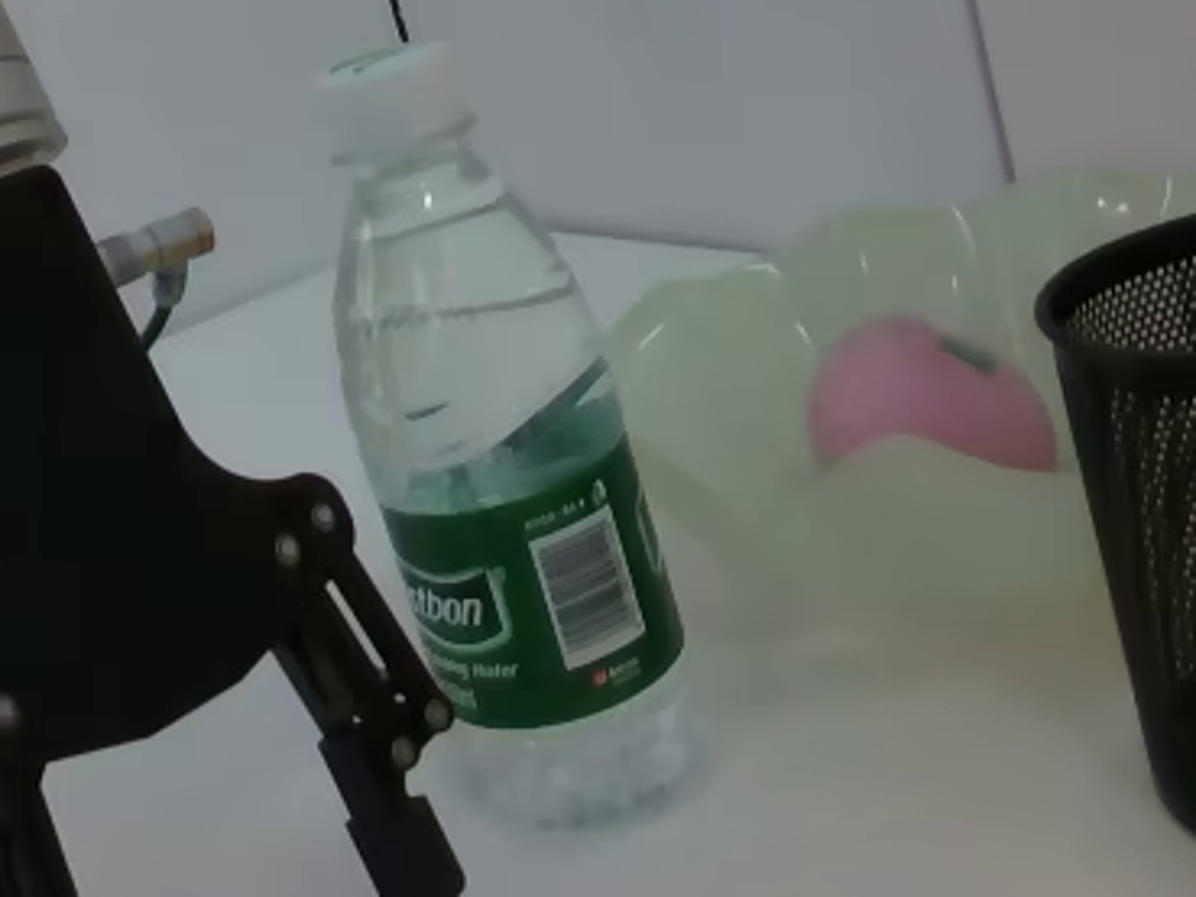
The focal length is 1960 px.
**the depth at the fruit plate located at <912, 529>, in inches?**
Roughly 18.4 in.

**What size is the bottle located at <471, 361> along its longest edge, in inches?**
Roughly 7.1 in.

**What's the depth to the bottle located at <471, 361>, in inches?**
Roughly 16.9 in.

**Not the length, the width: how wide is the bottle located at <471, 361>, in inches?**
Roughly 2.3 in.

